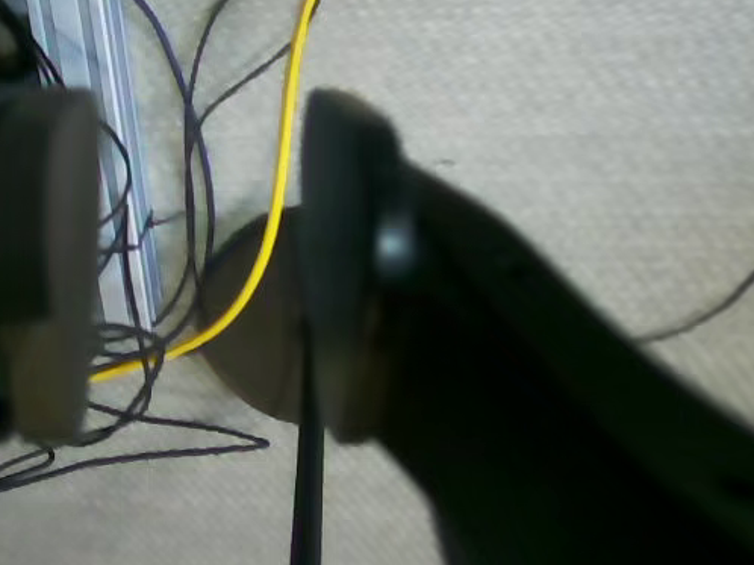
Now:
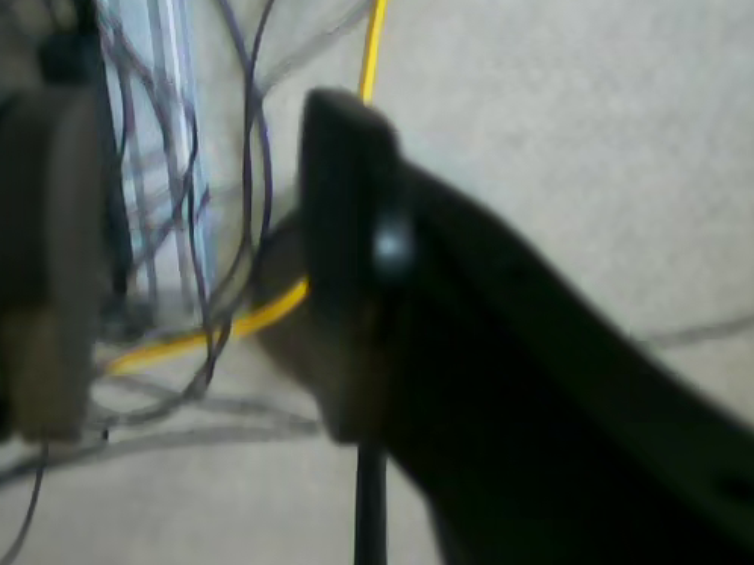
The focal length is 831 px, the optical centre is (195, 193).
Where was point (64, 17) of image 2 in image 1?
[5, 50]
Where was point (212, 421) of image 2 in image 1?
[162, 438]
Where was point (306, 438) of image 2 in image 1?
[257, 454]
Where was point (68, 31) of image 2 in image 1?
[9, 62]
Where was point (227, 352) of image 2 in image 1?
[166, 373]
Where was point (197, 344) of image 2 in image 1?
[139, 365]
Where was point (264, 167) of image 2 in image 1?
[206, 192]
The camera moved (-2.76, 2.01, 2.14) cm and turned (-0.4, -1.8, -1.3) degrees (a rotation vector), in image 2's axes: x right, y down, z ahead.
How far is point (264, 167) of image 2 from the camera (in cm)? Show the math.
Same point in image 1: (206, 192)
Lens distortion: small
Without the rotation = (206, 192) rotated by (0.4, 1.8, 1.3) degrees = (232, 187)
Parallax in x = 232 − 264 = -32 px
Pixels from centre = 232 − 195 = 37 px
Depth = (focal length × move right − pixels from centre × move ahead) ÷ parallax = (831 × (-2.76) − 37 × 2.14) ÷ (-32) = (-2293.56 − 79.18) ÷ (-32) = -2372.74 ÷ (-32) = 74.1 cm
